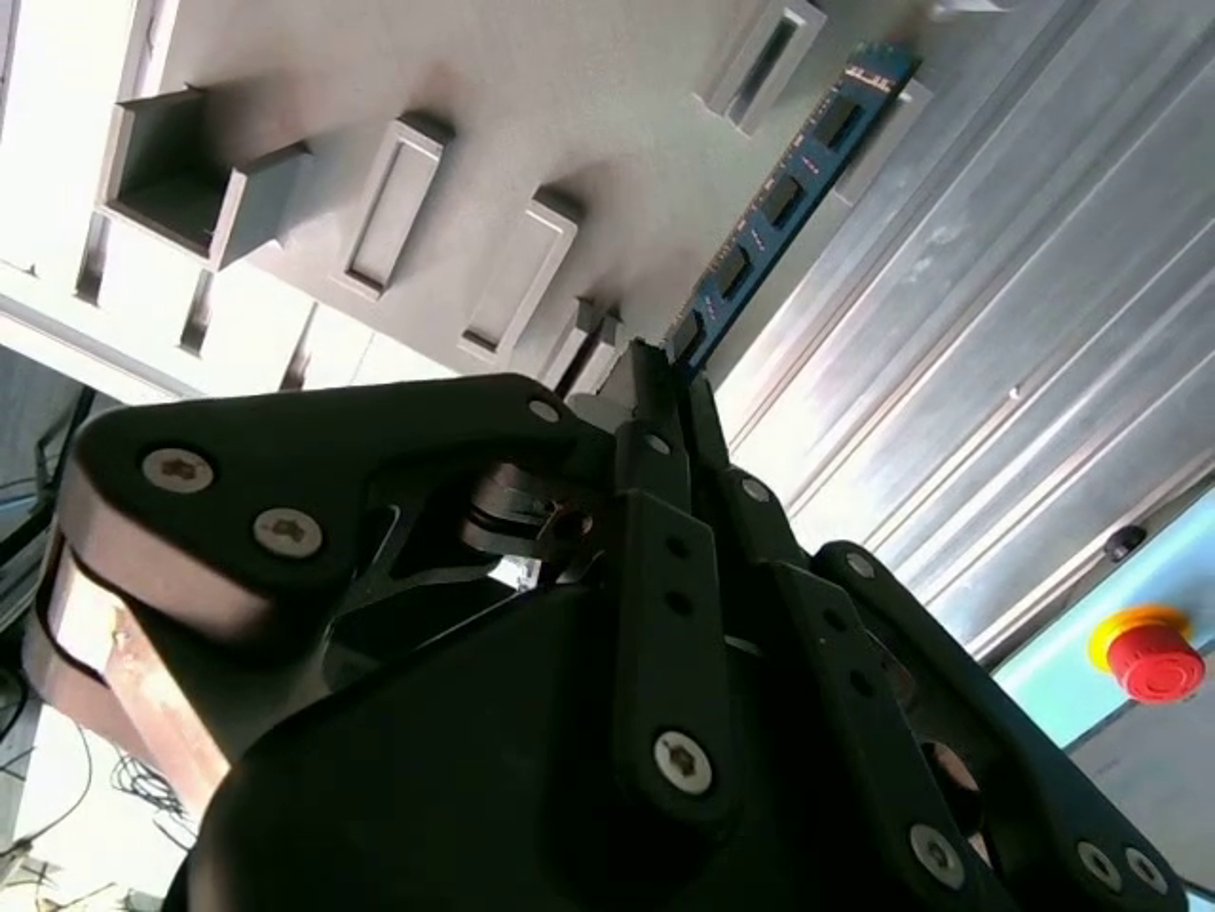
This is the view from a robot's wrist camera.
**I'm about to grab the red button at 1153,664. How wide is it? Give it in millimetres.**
28 mm

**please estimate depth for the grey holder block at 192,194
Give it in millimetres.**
About 239 mm from the camera.

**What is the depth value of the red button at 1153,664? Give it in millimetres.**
I'd say 275 mm.

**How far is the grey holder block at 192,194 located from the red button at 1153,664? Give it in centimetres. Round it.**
Approximately 37 cm.

